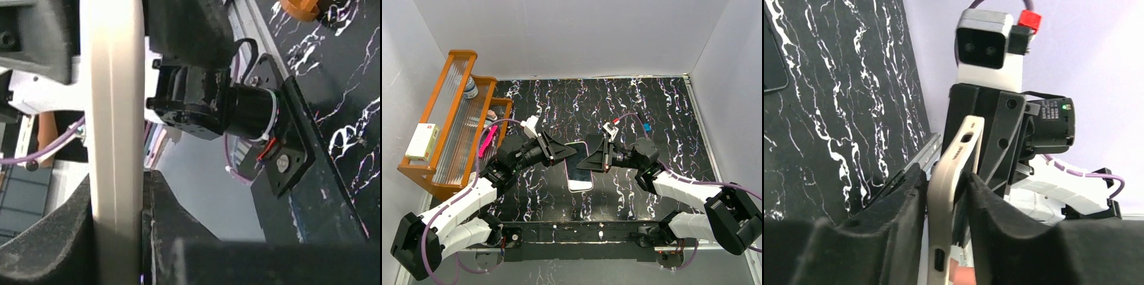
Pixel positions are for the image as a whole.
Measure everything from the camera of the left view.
**Question:** From where this photo was taken, how far away is the case at (113, 82) in cm?
**Answer:** 8.1 cm

**Question:** depth from camera for the spot at pixel (124, 154)
Use cm.
**Answer:** 8.9 cm

**Question:** So which is further, the spot at pixel (35, 83) or the spot at pixel (354, 162)?
**Answer:** the spot at pixel (35, 83)

**Question:** Between the case at (113, 82) and the spot at pixel (124, 154), how far is it in cm?
**Answer:** 1.6 cm

**Question:** Give an estimate of the distance between the spot at pixel (290, 140) and the spot at pixel (326, 61). Use cm.
**Answer:** 9.1 cm

**Question:** What's the depth to the spot at pixel (326, 61) in cm?
**Answer:** 45.2 cm

**Question:** the depth at the spot at pixel (13, 40) in cm?
**Answer:** 16.6 cm

**Question:** How long would a straight line from the spot at pixel (178, 216) to the spot at pixel (354, 162) be in cm?
**Answer:** 31.8 cm

